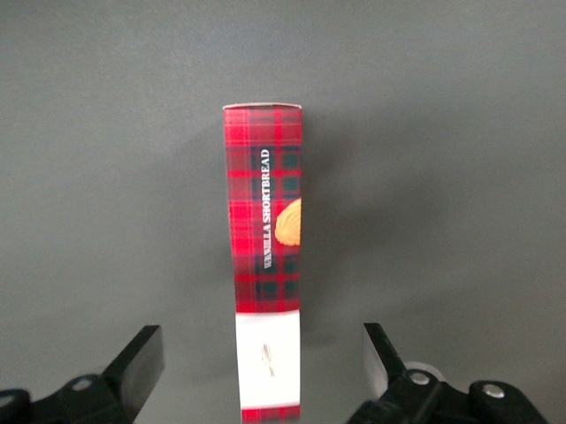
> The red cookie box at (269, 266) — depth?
roughly 199 mm
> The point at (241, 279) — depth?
roughly 200 mm
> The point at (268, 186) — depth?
roughly 185 mm
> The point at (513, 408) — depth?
roughly 88 mm
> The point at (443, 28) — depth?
roughly 259 mm
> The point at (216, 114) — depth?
roughly 267 mm
